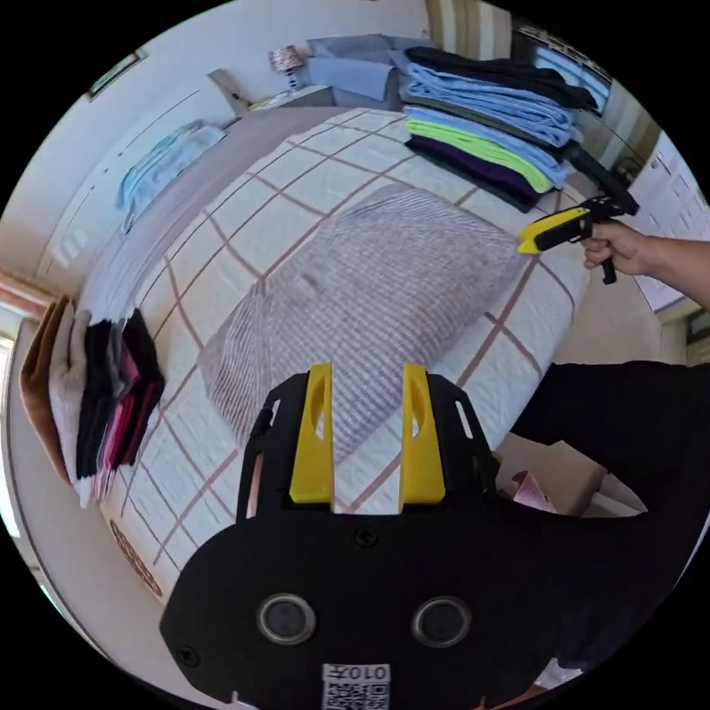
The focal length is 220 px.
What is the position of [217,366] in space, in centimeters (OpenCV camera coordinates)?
(-27.4, 2.0, 38.6)

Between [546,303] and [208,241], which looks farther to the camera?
[208,241]

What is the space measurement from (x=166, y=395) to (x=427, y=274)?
0.631m

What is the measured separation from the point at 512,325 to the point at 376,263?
0.268 m

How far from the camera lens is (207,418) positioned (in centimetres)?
38.2

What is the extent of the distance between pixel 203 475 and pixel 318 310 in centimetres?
42.1

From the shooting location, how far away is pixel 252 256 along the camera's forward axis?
45.5 cm

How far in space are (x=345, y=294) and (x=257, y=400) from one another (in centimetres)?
22.8

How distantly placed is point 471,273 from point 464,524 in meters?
0.371

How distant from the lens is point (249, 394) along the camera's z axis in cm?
34.7

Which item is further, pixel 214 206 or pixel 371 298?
pixel 214 206

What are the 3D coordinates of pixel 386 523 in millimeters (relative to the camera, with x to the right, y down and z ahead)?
(8, 44, 47)

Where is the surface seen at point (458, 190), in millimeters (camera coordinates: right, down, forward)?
(251, -410, 417)

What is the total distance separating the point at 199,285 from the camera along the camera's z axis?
1.541 feet

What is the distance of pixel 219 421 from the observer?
37.5 cm

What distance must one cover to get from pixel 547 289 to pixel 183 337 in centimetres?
82.9

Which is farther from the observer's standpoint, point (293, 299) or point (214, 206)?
point (214, 206)

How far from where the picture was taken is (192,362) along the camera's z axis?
1.373 feet

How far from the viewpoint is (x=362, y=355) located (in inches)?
13.02

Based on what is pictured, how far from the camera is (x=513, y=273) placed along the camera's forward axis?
1.078 ft

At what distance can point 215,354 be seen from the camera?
15.52 inches
